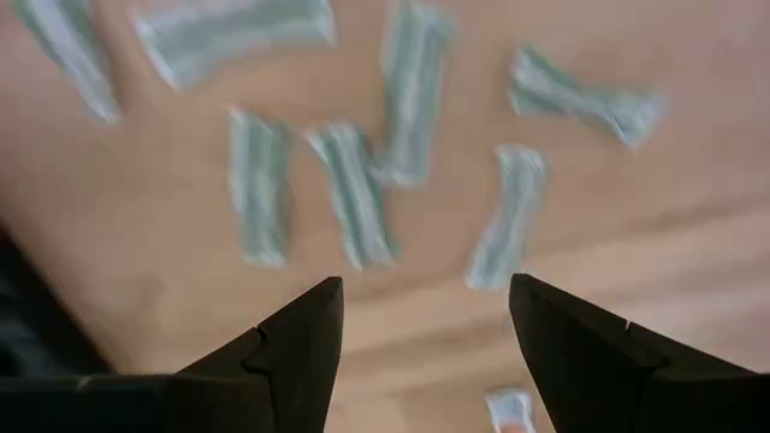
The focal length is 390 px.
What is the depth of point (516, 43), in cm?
18.8
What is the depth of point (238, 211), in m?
0.22
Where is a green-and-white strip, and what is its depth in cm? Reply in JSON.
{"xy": [338, 143], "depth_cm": 20.6}
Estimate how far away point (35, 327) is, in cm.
22.8
